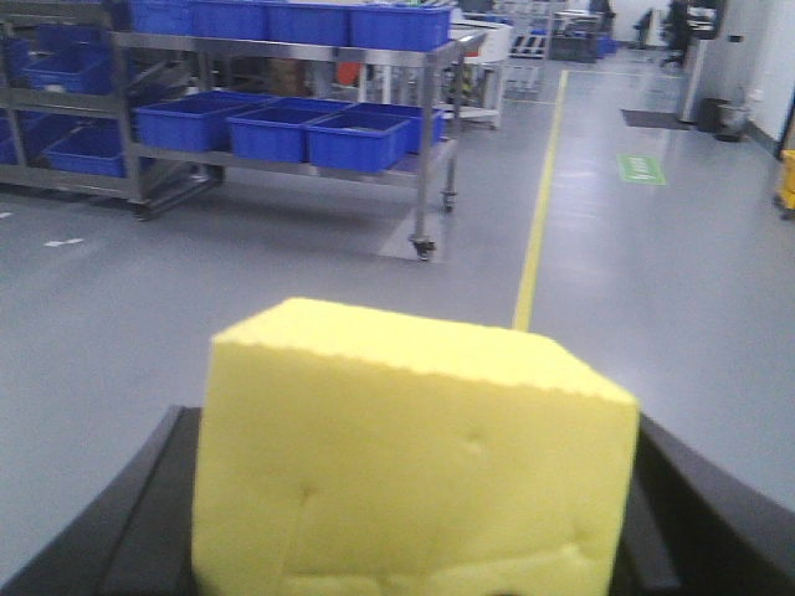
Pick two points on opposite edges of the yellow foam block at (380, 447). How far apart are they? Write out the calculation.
Actual span ≈ 5.7 cm
Edge pixels: (198, 447), (635, 447)
Span in the image = 635 - 198 = 437 px
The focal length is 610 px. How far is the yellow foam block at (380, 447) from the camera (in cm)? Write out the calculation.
Depth = focal length × actual span / span in the image = 610 × 5.7 / 437 = 8.0 cm
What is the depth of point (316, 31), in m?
2.465
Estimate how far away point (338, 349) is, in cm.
7.6
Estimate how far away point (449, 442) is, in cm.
7.7
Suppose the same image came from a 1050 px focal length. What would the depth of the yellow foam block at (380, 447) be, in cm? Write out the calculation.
Depth = focal length × actual span / span in the image = 1050 × 5.7 / 437 = 13.7 cm
